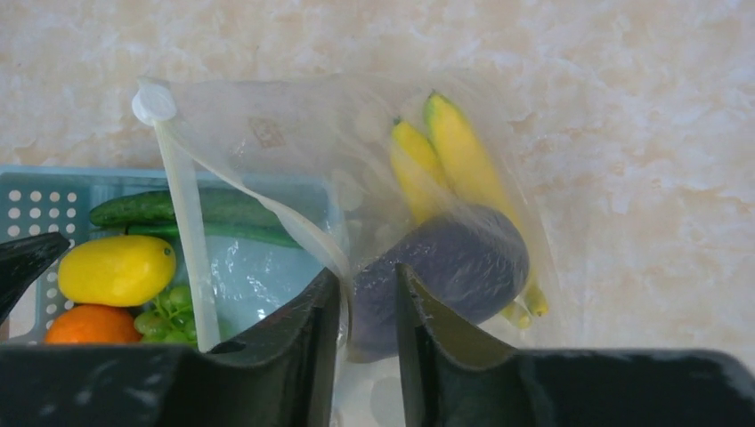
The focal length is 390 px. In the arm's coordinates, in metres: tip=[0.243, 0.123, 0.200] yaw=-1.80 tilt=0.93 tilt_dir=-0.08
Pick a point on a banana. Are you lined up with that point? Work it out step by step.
Banana: at (475, 182)
Spot straight below the gripper: (412, 250)
Error right in the picture ≈ 0.051 m
Error up in the picture ≈ 0.054 m
Picture right, in the arm's axes = (cos(yaw), sin(yaw)) = (cos(-1.80), sin(-1.80)) = (-0.227, -0.974)
Picture up, in the arm's axes = (-sin(yaw), cos(yaw)) = (0.974, -0.227)
Move = error right × picture right + error up × picture up = 0.051 × (-0.227, -0.974) + 0.054 × (0.974, -0.227) = (0.041, -0.062) m
Goal = tip + move = (0.243, 0.123) + (0.041, -0.062) = (0.284, 0.061) m
Length of the move = √(0.041² + (-0.062)²) = 0.074 m
Lined up (within 0.02 m)? 0.074 ≥ 0.02, so no
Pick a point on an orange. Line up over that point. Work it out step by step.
Orange: at (93, 324)
Spot straight below the gripper: (412, 250)
Error right in the picture ≈ -0.272 m
Error up in the picture ≈ -0.067 m
Picture right, in the arm's axes = (cos(yaw), sin(yaw)) = (cos(-1.80), sin(-1.80)) = (-0.227, -0.974)
Picture up, in the arm's axes = (-sin(yaw), cos(yaw)) = (0.974, -0.227)
Move = error right × picture right + error up × picture up = -0.272 × (-0.227, -0.974) + (-0.067) × (0.974, -0.227) = (-0.004, 0.280) m
Goal = tip + move = (0.243, 0.123) + (-0.004, 0.280) = (0.239, 0.403) m
Length of the move = √((-0.004)² + 0.280²) = 0.280 m
Lined up before moving (within 0.02 m)? 0.280 ≥ 0.02, so no
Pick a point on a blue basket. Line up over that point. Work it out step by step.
Blue basket: at (48, 195)
Spot straight below the gripper: (412, 250)
Error right in the picture ≈ -0.322 m
Error up in the picture ≈ 0.046 m
Picture right, in the arm's axes = (cos(yaw), sin(yaw)) = (cos(-1.80), sin(-1.80)) = (-0.227, -0.974)
Picture up, in the arm's axes = (-sin(yaw), cos(yaw)) = (0.974, -0.227)
Move = error right × picture right + error up × picture up = -0.322 × (-0.227, -0.974) + 0.046 × (0.974, -0.227) = (0.118, 0.303) m
Goal = tip + move = (0.243, 0.123) + (0.118, 0.303) = (0.361, 0.426) m
Length of the move = √(0.118² + 0.303²) = 0.325 m
Lined up before moving (within 0.02 m)? 0.325 ≥ 0.02, so no
